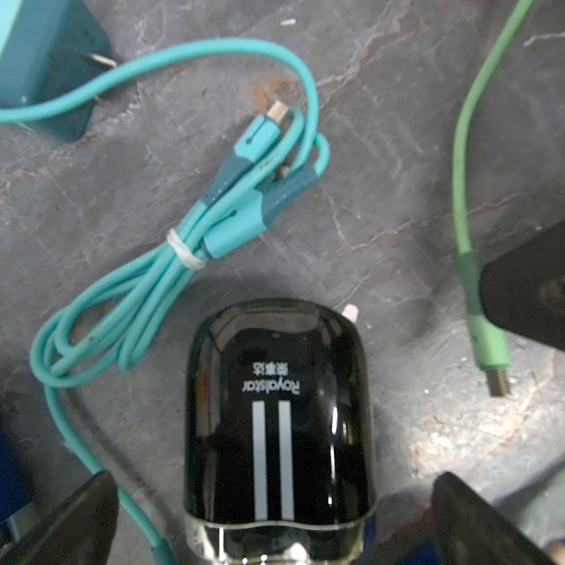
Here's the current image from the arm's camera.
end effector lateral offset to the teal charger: Left: 8 centimetres.
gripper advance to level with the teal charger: 7 centimetres.
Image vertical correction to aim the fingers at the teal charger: Up.
